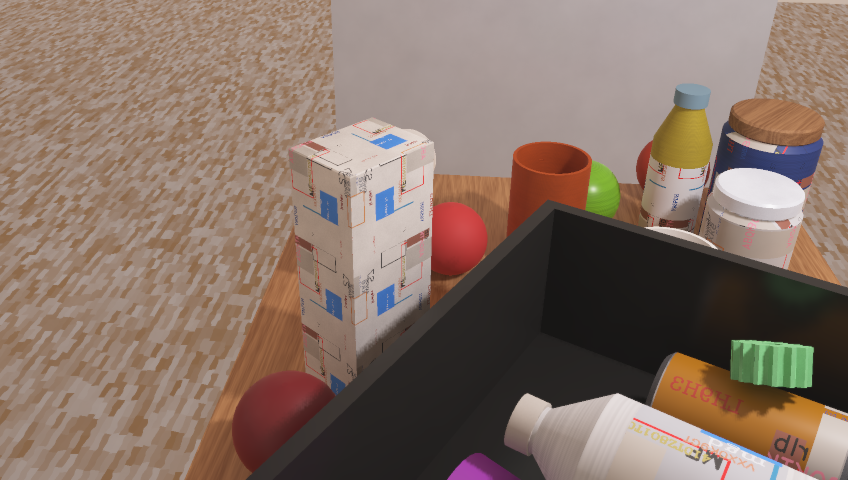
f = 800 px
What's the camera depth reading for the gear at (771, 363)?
~48.0 cm.
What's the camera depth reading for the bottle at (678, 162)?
~71.5 cm.
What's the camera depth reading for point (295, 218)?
~53.4 cm.
